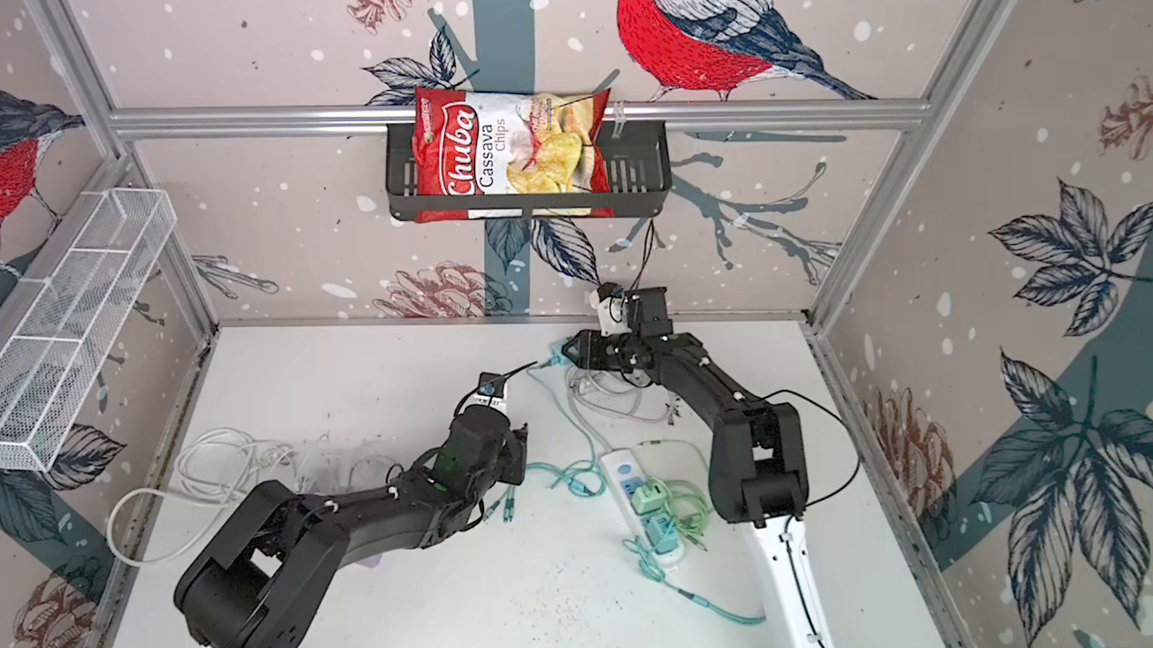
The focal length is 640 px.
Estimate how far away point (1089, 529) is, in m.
0.72
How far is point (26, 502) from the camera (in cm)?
80.1
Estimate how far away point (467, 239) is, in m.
1.17
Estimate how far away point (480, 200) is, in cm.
91.5
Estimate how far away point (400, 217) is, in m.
0.95
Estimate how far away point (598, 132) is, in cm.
93.1
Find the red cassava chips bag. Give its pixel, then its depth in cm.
(465, 141), 90.7 cm
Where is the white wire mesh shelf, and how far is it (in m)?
(62, 327), 0.807 m
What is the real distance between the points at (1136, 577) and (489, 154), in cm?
88.6
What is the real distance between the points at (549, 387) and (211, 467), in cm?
57.1
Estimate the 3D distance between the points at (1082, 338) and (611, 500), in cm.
59.4
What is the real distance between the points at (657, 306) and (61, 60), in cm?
90.3
